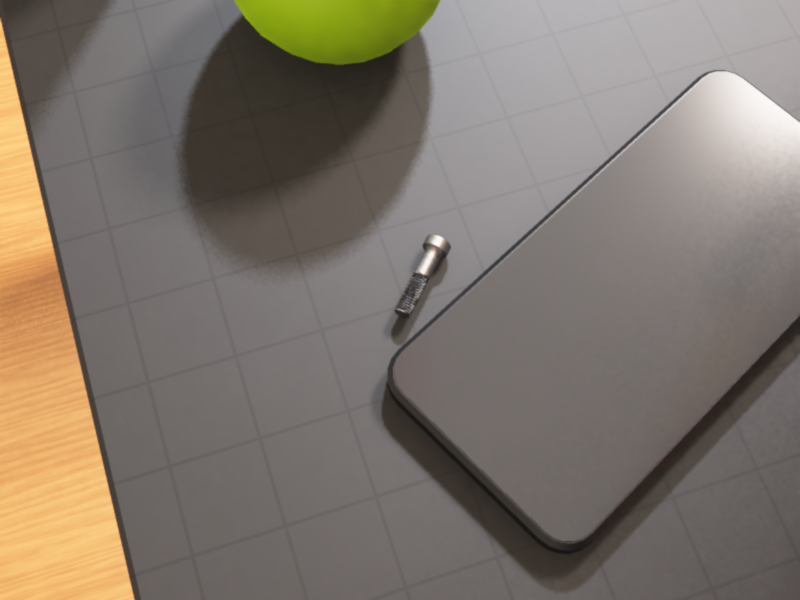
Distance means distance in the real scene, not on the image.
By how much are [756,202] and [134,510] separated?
196 mm

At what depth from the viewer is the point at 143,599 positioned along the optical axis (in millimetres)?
278

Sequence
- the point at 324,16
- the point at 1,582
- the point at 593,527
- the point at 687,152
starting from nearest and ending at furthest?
1. the point at 593,527
2. the point at 324,16
3. the point at 687,152
4. the point at 1,582

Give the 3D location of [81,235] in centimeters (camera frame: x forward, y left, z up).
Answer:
(31.9, 9.4, 1.9)

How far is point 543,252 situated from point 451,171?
41mm

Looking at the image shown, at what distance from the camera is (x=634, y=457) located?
0.940 ft

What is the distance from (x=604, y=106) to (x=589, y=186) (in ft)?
0.116

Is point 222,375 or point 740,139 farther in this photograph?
point 740,139

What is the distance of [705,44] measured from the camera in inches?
13.76

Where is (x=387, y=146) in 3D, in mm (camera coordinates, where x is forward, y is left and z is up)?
(333, 4, 47)

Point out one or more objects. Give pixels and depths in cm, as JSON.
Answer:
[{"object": "phone", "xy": [619, 316], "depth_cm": 30.2}]

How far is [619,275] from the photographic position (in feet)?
1.009

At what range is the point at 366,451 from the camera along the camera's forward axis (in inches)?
11.60

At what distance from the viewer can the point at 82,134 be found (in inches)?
13.09

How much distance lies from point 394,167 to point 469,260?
0.125ft

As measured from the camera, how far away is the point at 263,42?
34.7 cm

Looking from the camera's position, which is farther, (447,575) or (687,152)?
(687,152)

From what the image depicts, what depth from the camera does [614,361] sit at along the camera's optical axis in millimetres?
297
